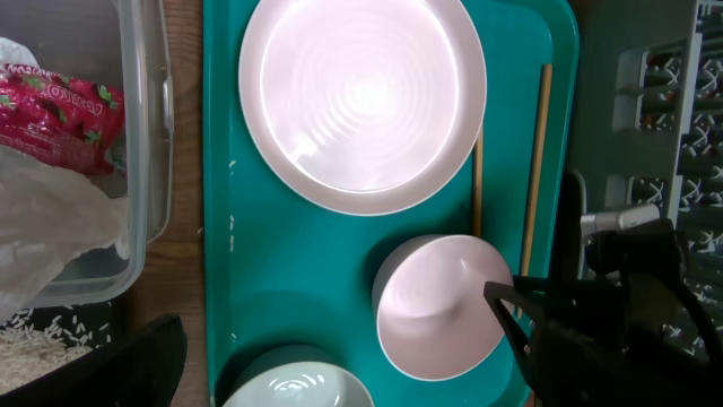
the red wrapper at pixel (57, 107) depth value: 19.5 cm.
fingertips → the napkin at pixel (45, 227): 14.9 cm.
lateral and vertical end effector move to the red wrapper at pixel (57, 107): 16.3 cm to the left and 3.3 cm up.
